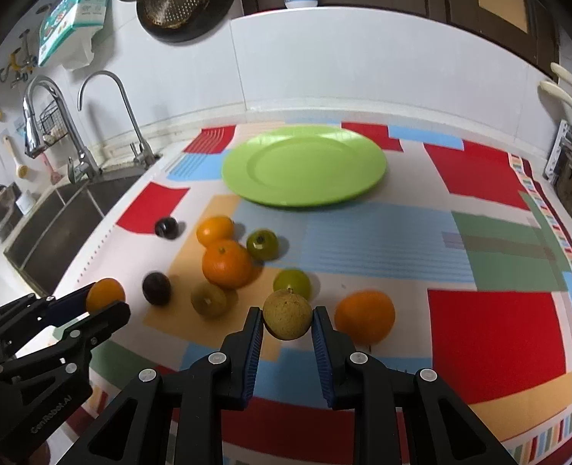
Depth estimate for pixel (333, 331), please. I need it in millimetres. approximately 89 mm
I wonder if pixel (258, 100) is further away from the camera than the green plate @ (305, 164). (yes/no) yes
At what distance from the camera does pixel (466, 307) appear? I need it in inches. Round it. approximately 6 in
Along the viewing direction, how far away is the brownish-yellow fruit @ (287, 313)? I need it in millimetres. approximately 105 mm
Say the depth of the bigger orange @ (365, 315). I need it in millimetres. approximately 125 mm
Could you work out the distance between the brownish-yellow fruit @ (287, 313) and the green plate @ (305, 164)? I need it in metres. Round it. approximately 0.24 m
